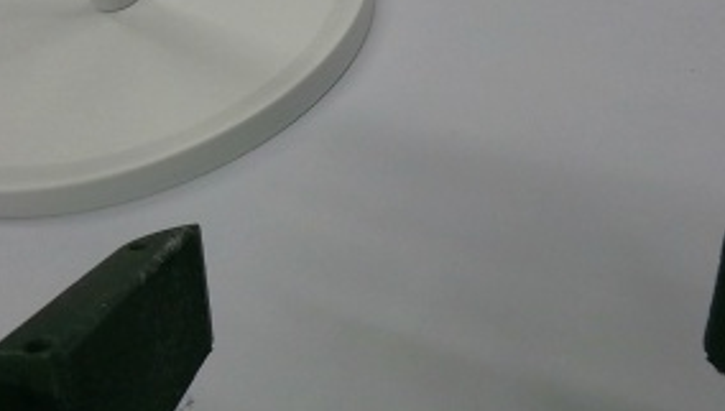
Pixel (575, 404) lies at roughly 115 millimetres from the camera.
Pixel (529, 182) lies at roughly 154 millimetres from the camera.
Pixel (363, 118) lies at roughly 179 millimetres from the camera.
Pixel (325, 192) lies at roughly 162 millimetres from the camera.
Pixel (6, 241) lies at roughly 167 millimetres from the camera.
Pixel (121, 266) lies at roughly 79 millimetres from the camera.
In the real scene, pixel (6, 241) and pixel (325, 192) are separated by 93 millimetres, point to point.
